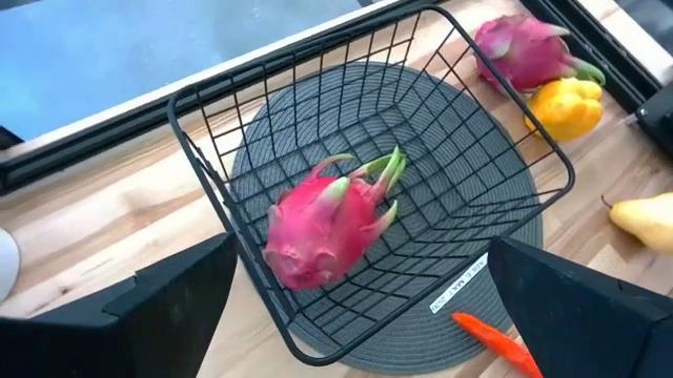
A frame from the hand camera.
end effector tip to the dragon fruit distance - 168 mm
